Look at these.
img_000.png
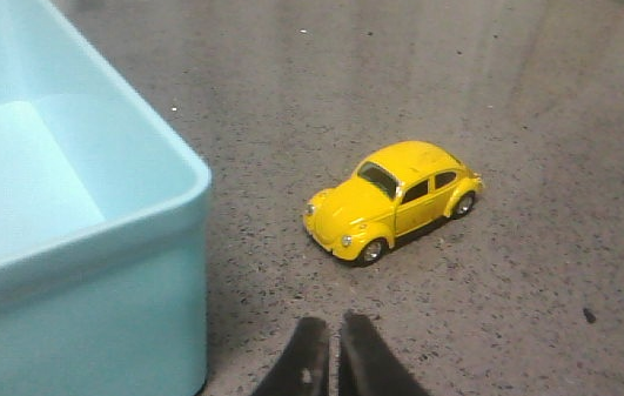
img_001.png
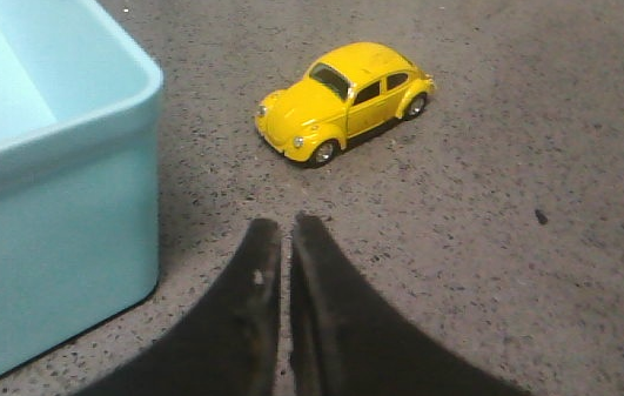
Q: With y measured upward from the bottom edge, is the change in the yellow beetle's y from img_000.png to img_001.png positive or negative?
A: positive
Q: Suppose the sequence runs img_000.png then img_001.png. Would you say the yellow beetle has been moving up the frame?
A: yes
